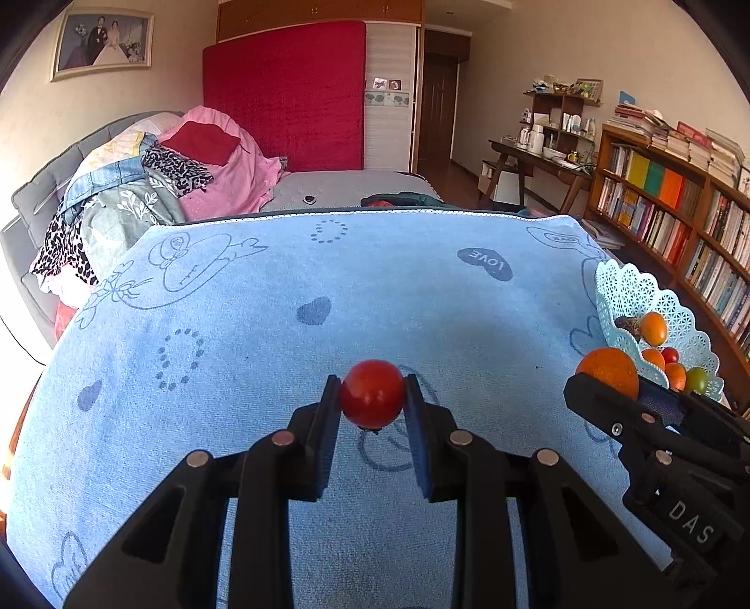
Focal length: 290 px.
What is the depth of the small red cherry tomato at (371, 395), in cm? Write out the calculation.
Actual size ≈ 2.9 cm
Endpoints: (367, 430), (376, 359)
Size in the image = √((376 − 367)² + (430 − 359)²) = 72 px
Depth = focal length × actual size ÷ size in the image = 290 × 2.9 ÷ 72 = 11.7 cm
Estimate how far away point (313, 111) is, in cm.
232.5
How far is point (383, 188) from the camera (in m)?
1.68
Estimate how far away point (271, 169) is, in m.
1.75
